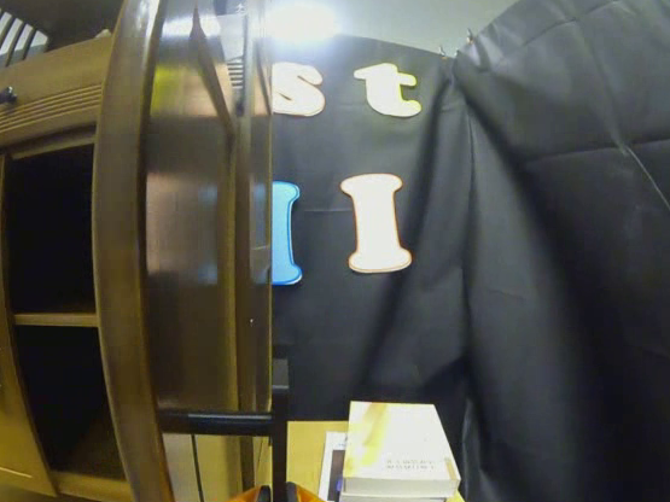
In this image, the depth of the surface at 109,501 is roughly 0.342 metres.
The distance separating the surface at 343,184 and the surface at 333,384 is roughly 0.655 metres.
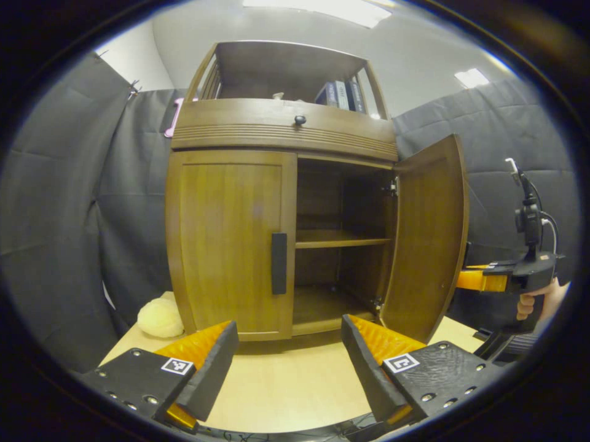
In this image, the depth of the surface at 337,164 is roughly 0.504 metres.
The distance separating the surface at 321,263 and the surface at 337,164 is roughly 0.540 metres.
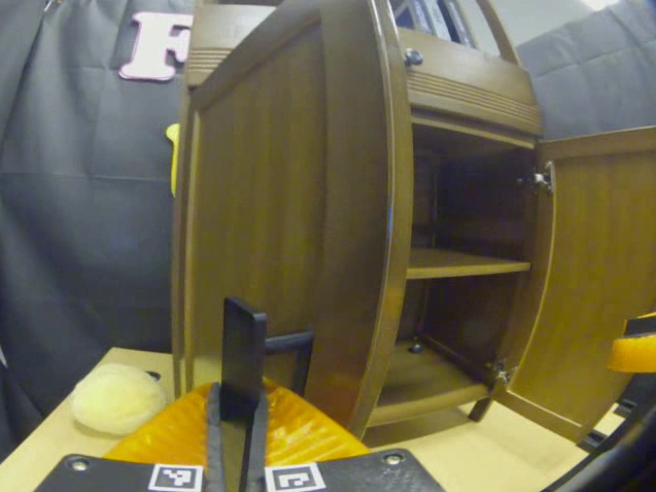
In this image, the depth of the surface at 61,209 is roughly 0.653 metres.
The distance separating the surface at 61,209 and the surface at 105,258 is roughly 0.202 metres.
